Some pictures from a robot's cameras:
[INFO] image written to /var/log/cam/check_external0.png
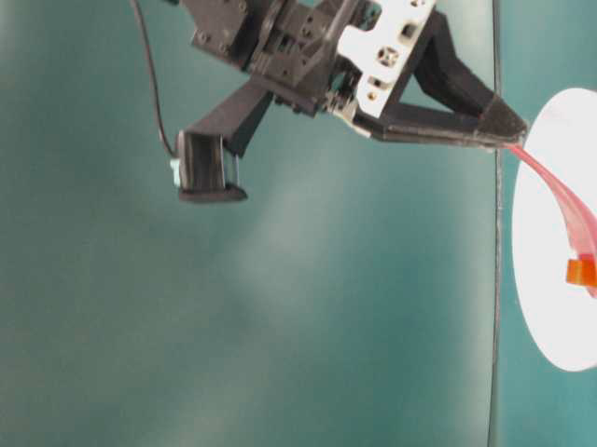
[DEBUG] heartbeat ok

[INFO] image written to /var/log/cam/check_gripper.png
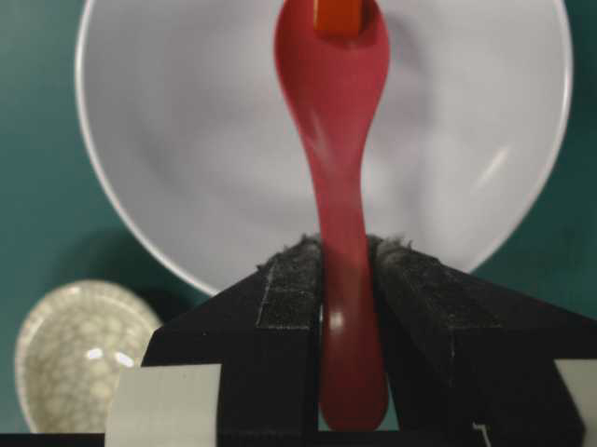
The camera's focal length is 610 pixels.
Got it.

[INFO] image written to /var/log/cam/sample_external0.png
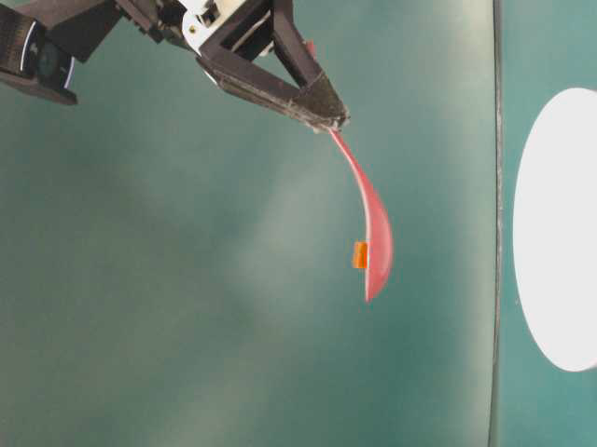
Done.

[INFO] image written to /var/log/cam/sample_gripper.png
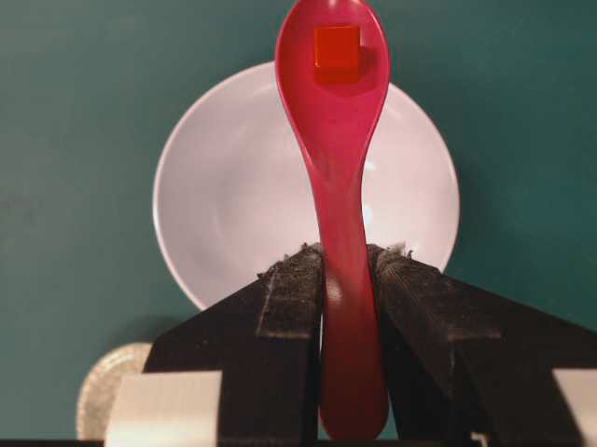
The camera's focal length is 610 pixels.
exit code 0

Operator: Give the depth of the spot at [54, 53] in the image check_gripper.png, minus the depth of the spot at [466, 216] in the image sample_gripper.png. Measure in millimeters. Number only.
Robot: -114
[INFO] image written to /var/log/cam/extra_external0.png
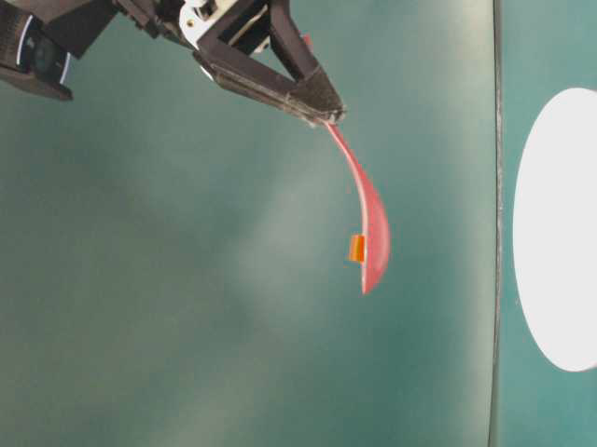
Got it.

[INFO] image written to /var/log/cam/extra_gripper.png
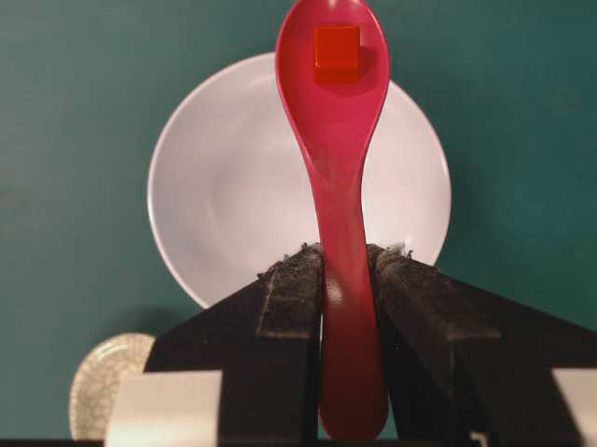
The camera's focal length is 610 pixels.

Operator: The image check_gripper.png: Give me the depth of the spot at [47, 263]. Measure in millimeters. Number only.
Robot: 258
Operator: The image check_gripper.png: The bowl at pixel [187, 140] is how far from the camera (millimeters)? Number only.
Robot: 226
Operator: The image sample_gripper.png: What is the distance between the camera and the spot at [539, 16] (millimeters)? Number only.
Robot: 398
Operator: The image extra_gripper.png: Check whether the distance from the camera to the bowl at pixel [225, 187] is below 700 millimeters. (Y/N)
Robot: Y
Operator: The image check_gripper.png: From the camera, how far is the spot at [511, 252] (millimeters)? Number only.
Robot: 253
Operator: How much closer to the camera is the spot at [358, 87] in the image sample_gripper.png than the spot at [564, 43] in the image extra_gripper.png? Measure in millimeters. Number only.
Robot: 241
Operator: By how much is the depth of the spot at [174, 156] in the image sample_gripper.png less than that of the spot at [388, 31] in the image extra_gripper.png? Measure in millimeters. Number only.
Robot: 87
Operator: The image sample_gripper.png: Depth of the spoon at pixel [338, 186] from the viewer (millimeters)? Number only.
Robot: 153
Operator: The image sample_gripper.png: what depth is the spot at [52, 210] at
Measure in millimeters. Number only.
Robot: 361
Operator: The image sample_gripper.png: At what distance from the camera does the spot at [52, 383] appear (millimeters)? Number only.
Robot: 338
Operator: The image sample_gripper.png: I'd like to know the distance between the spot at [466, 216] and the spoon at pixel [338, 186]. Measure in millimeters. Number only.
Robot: 231
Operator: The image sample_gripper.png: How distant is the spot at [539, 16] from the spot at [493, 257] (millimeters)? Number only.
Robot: 168
